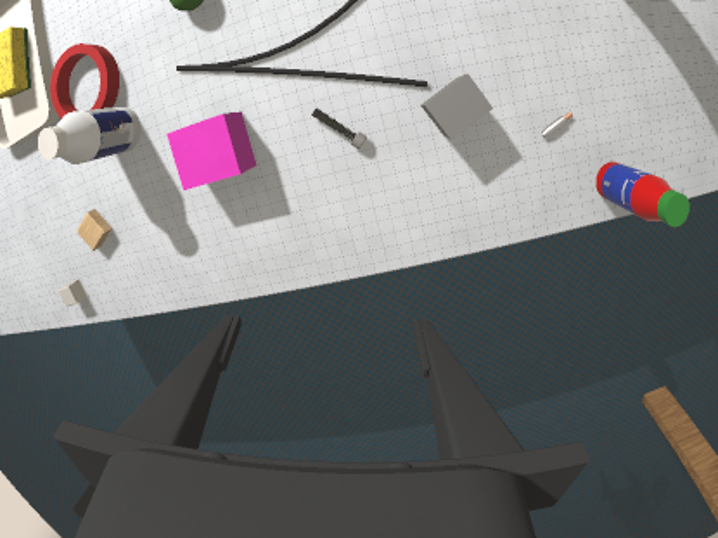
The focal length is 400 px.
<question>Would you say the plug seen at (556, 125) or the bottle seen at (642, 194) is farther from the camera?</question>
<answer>The plug sits farther back.</answer>
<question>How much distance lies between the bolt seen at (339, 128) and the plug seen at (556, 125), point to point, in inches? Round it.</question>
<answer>Around 9 inches, point to point.</answer>
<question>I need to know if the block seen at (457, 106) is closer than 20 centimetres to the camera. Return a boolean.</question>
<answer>False</answer>
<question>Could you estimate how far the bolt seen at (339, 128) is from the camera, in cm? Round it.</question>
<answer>It's 37 centimetres away.</answer>
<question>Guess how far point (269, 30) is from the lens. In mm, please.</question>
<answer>I'd estimate 347 millimetres.</answer>
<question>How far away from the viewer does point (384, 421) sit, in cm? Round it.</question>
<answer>Its depth is about 175 centimetres.</answer>
